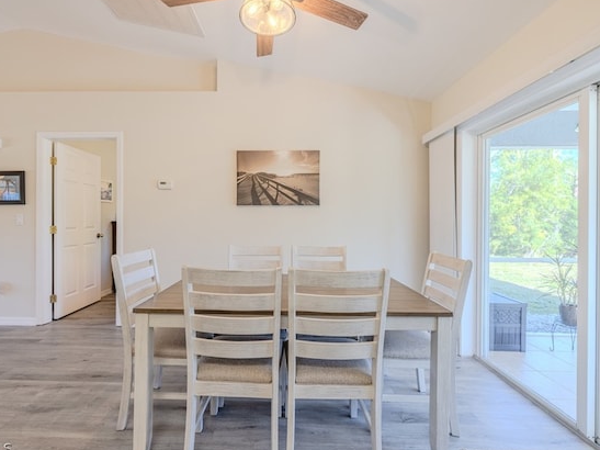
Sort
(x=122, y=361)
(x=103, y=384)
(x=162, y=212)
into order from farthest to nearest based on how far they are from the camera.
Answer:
1. (x=162, y=212)
2. (x=122, y=361)
3. (x=103, y=384)

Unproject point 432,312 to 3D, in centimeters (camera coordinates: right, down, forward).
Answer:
(59, 39, 147)

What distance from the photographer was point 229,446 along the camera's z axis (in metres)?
1.60

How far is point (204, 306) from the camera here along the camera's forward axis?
4.45 feet

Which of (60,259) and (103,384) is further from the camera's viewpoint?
(60,259)

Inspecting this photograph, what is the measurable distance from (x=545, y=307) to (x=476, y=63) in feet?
6.03

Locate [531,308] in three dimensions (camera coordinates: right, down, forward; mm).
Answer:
(1653, 602, 2382)

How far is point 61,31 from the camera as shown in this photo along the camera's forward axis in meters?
3.21

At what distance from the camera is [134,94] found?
3237mm

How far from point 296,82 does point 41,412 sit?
3.29 m

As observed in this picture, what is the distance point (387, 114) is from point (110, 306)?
13.0 feet

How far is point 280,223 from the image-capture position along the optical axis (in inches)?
130

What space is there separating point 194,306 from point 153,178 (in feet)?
7.58

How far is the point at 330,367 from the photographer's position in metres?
1.52

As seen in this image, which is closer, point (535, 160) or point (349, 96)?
point (535, 160)

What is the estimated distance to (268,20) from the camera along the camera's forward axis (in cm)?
165

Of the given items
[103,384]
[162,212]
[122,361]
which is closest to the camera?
[103,384]

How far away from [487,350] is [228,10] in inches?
134

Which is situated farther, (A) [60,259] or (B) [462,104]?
(A) [60,259]

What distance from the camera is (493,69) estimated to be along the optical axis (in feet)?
7.68

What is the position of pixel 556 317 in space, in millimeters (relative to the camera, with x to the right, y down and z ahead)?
(1651, 598, 2153)

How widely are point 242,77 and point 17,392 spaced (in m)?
3.15

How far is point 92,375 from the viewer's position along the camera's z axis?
2.24 m
